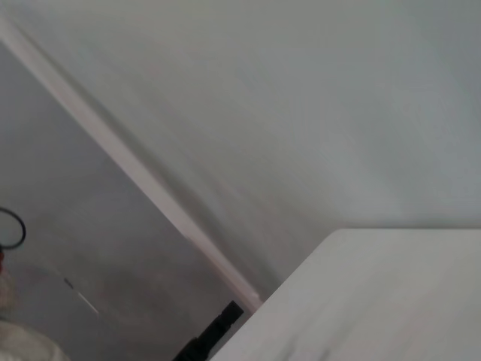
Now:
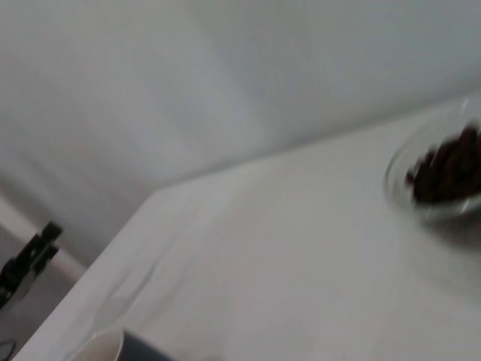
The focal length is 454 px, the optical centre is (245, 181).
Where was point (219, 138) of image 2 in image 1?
[436, 189]
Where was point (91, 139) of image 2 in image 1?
[274, 168]
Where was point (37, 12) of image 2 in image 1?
[243, 40]
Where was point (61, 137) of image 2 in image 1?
[243, 161]
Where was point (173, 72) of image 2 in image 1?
[392, 111]
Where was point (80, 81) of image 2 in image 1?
[275, 112]
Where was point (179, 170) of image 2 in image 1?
[371, 213]
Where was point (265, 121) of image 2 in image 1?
out of view
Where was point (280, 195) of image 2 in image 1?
out of view
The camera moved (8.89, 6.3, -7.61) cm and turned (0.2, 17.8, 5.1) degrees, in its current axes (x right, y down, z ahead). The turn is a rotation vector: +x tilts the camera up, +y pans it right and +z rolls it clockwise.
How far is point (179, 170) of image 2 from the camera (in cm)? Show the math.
Same point in image 1: (371, 213)
Lens distortion: small
With the camera's turn undone = (371, 213) rotated by (-0.2, -17.8, -5.1) degrees = (229, 209)
Disparity in x = 229 - 179 = 50 px
Pixels from centre = 229 - 245 = -16 px
Depth = (focal length * move right - pixels from centre * move ahead) / disparity = (454 * 8.89 - (-16) * (-7.61)) / 50 = (4036.06 - 121.76) / 50 = 3914.3 / 50 = 78.3 cm
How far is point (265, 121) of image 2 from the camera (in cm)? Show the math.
Same point in image 1: out of view, so can't triangulate
Depth ~ 59.5 cm
